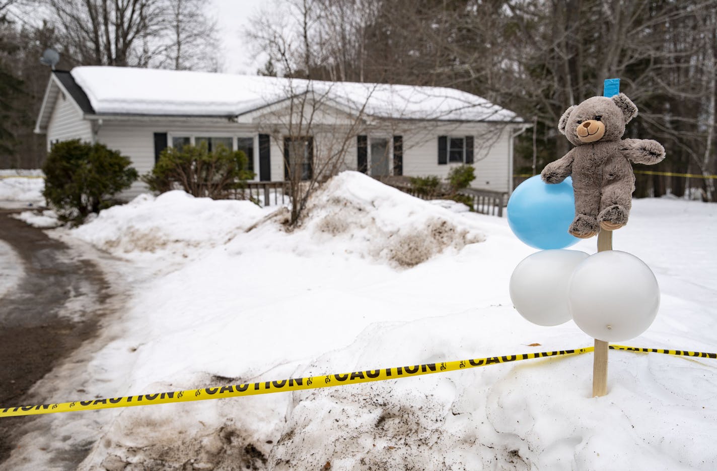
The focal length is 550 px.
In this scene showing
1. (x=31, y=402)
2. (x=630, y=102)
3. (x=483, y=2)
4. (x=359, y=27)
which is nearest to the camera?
(x=630, y=102)

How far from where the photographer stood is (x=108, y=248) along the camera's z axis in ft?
37.8

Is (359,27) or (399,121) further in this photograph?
(359,27)

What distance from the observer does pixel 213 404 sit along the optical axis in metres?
3.88

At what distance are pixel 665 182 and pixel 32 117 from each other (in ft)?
127

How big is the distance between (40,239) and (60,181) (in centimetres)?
300

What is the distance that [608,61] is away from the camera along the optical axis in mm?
14664

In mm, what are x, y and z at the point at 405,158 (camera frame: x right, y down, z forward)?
(1779, -2943, 20984)

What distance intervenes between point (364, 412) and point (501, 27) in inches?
628

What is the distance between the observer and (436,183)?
52.0 feet

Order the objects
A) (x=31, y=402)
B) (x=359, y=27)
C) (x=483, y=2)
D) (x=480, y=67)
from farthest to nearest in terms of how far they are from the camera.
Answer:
(x=359, y=27)
(x=483, y=2)
(x=480, y=67)
(x=31, y=402)

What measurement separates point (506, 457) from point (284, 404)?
5.97ft

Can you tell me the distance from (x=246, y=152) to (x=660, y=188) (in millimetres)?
18001

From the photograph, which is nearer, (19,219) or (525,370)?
(525,370)

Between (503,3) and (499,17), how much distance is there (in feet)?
1.46

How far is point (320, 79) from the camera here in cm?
1603

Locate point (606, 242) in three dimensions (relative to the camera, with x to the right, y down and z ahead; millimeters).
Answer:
(1104, 31, 2445)

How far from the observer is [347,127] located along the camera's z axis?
15297 millimetres

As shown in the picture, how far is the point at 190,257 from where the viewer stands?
10.2 meters

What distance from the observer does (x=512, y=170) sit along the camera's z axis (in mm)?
24281

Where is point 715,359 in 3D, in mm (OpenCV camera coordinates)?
(2074, 723, 3193)

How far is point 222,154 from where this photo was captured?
14656mm

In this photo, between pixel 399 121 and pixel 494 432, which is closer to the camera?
pixel 494 432
